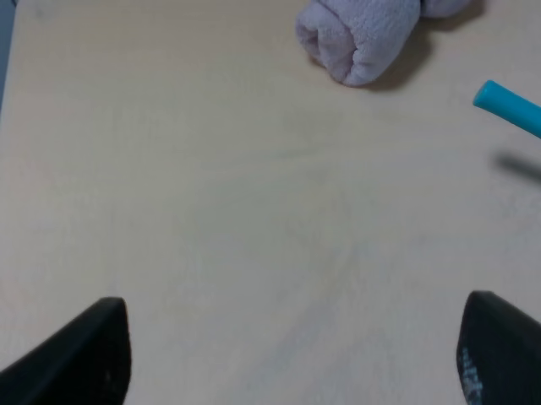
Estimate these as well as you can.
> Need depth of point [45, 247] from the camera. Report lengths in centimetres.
41.0 cm
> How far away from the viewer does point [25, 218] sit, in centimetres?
42.5 cm
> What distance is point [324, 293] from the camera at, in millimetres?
373 mm
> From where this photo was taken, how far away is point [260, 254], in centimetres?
39.2 cm
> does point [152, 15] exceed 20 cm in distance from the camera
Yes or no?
yes
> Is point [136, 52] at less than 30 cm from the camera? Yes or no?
no
